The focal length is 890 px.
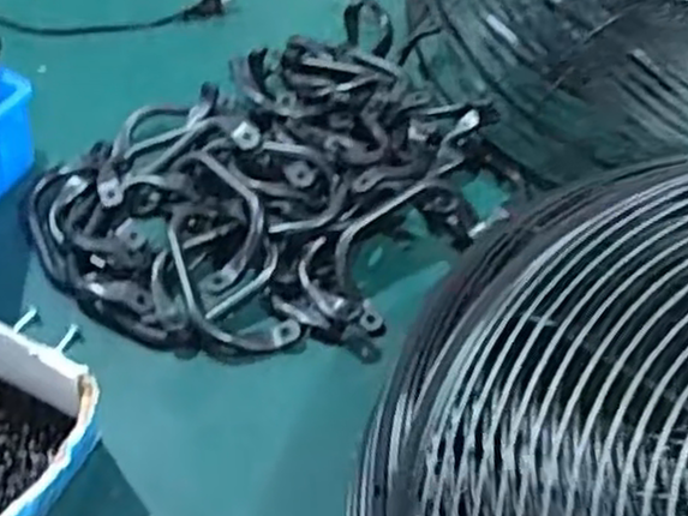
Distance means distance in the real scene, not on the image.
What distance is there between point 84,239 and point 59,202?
53mm

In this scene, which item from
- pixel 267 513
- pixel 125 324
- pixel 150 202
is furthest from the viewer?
pixel 150 202

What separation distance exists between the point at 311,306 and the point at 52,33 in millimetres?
373

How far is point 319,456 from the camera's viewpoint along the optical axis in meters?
0.503

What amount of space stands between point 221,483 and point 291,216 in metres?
0.180

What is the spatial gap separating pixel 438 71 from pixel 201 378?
33.9cm

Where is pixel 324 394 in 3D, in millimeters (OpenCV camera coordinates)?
(-12, 80, 533)

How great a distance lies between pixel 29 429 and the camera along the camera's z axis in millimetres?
472

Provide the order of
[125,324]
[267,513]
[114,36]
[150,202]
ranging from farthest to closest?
[114,36] > [150,202] > [125,324] > [267,513]

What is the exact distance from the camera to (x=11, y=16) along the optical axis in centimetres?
74.5

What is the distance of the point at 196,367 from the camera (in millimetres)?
541

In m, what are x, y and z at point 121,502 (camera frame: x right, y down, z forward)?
(-0.117, 0.128, 0.469)

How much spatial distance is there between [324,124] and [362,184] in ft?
0.297

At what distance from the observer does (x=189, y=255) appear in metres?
0.573

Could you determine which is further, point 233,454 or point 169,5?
point 169,5

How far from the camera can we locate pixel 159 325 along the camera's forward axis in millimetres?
537

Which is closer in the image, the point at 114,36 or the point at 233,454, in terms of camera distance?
the point at 233,454

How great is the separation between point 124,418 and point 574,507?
24.7 cm

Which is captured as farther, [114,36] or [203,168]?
[114,36]

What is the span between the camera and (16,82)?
1.900 ft

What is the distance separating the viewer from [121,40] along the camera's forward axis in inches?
29.66

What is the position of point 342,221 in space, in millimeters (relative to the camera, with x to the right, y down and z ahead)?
(-1, -24, 579)

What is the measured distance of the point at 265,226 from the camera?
55.8 cm
